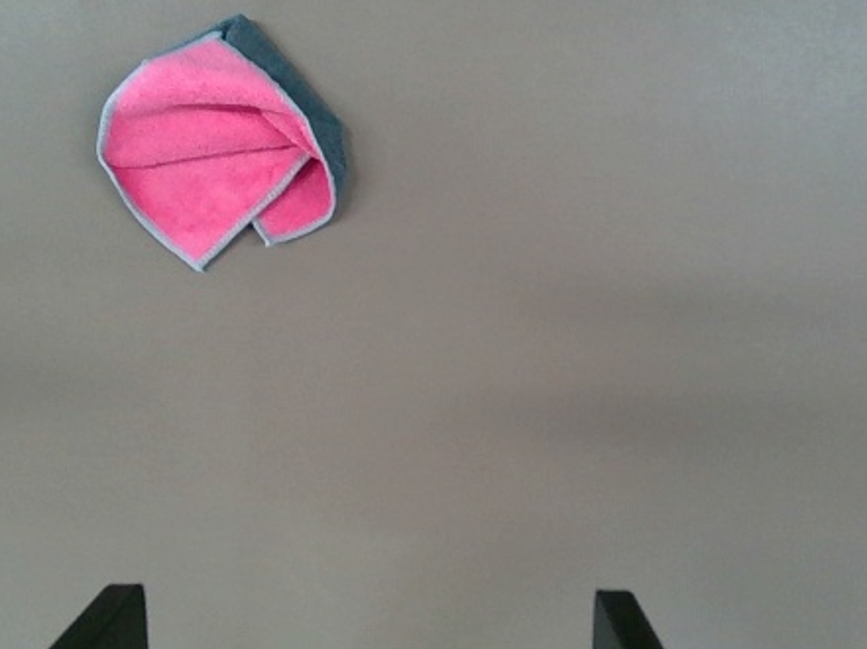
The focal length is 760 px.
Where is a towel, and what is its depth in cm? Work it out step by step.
Pixel: (219, 142)
Endpoints: (124, 199), (318, 100)
Apparent span = √((318 − 124)² + (199 − 100)²) = 218 px
Real span ≈ 15.3 cm
Distance = focal length × real span ÷ apparent span = 760 × 15.3 ÷ 218 = 53.3 cm
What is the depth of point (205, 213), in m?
0.54
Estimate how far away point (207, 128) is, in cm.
50.3
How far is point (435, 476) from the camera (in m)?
0.60
